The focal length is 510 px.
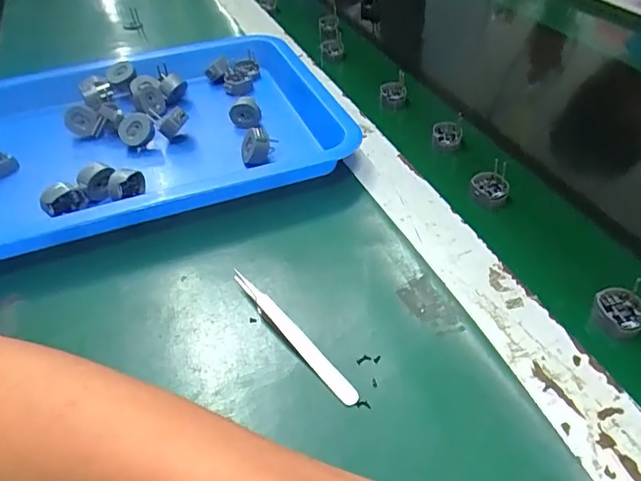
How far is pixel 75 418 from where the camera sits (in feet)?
0.650

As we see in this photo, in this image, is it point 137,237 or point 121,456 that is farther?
point 137,237

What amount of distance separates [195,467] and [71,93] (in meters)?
0.440

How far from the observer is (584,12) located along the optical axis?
1.060 metres

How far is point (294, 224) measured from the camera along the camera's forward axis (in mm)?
372

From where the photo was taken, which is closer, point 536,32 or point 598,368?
point 598,368

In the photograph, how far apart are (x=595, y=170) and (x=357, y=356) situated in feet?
3.834

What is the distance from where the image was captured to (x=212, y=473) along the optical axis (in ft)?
0.615

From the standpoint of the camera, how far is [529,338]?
0.288 metres

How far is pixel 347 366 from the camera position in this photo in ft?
0.911

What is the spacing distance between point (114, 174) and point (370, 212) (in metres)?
0.193

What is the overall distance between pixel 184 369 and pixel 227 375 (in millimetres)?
26

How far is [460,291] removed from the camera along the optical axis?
31.6cm

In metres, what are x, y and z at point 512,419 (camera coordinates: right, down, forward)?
(0.092, 0.085, 0.243)

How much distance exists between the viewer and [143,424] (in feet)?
0.658

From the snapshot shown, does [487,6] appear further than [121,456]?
Yes

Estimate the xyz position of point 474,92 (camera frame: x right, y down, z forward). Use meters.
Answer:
(0.414, -0.398, 1.369)

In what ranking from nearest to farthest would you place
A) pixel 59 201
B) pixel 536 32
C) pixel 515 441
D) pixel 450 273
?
pixel 515 441 → pixel 450 273 → pixel 59 201 → pixel 536 32

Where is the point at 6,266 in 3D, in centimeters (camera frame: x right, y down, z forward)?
(-21.7, 1.8, 35.2)

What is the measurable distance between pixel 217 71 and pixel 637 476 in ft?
1.558

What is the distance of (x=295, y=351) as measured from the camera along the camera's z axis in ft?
0.927

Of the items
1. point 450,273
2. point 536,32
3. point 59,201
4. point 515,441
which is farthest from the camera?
point 536,32

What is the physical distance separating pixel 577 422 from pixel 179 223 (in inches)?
11.25
